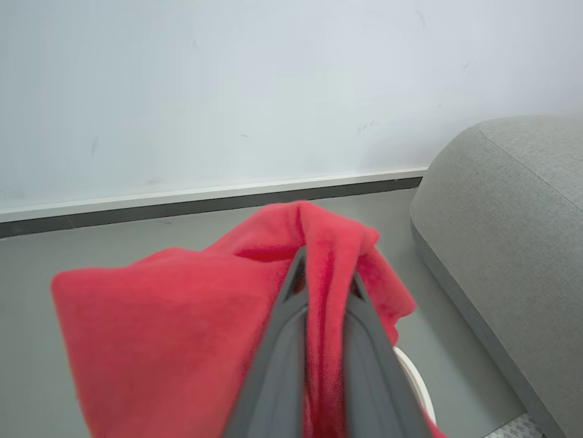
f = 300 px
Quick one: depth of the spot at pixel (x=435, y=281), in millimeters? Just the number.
643
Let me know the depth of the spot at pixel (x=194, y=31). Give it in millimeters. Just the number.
502
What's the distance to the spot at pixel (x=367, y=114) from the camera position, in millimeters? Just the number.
685
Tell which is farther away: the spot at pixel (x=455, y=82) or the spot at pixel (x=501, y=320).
spot at pixel (x=455, y=82)
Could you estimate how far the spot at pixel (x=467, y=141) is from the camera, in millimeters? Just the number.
489
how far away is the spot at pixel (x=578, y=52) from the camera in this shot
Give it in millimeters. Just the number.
697
